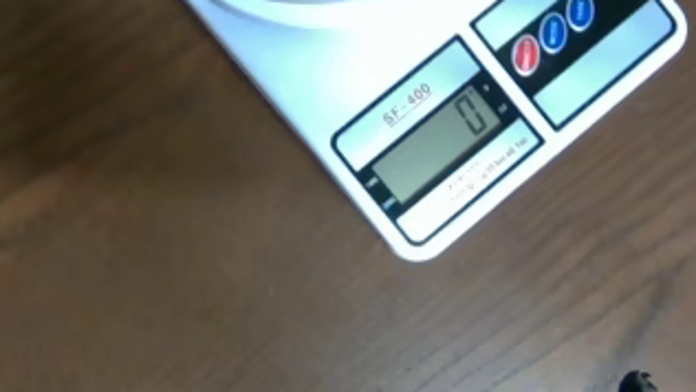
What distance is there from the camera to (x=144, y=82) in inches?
11.90

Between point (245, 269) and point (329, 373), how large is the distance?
5.4cm

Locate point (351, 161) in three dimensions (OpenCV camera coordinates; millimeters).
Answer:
(0, -14, 285)

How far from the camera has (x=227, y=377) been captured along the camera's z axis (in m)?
0.291

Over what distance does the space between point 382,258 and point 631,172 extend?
10.9 cm

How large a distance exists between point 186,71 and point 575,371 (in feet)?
0.668

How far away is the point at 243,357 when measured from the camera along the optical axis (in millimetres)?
293

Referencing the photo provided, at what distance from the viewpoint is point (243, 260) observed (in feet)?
0.973

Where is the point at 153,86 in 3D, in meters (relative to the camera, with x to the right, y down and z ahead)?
(-0.085, -0.047, 0.302)

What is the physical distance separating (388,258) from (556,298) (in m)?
0.070

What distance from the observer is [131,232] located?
295mm

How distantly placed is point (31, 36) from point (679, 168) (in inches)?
11.11

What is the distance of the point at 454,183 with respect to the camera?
0.290 m

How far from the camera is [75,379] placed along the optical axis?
28.8 centimetres

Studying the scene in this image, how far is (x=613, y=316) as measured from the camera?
30.2 centimetres

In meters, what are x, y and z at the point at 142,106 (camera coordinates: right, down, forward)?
(-0.089, -0.038, 0.301)

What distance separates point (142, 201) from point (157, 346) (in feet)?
0.200

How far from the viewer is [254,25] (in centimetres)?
28.6
